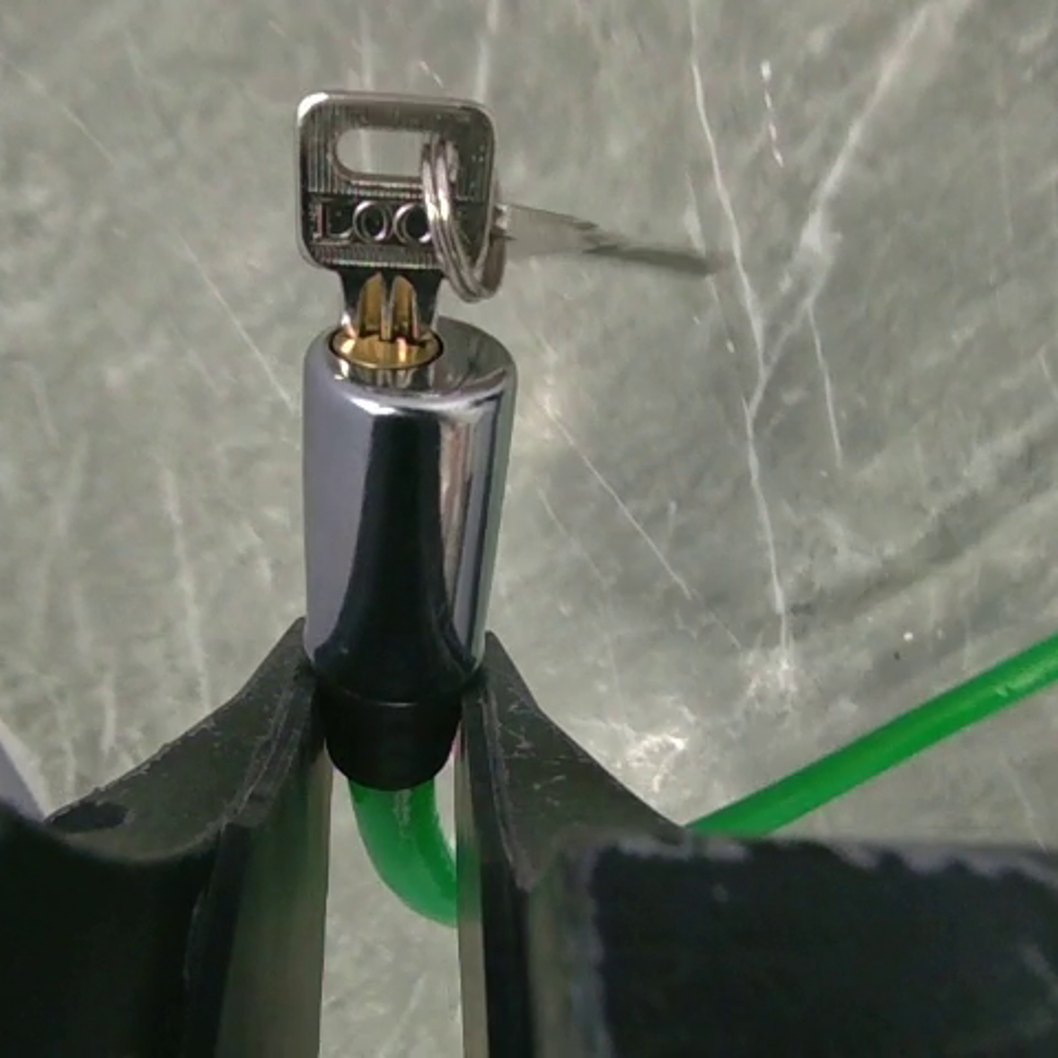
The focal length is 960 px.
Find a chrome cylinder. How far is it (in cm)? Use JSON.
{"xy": [400, 428], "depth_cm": 10.2}
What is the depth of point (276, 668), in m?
0.12
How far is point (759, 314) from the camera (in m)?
0.34
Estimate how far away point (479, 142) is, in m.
0.10
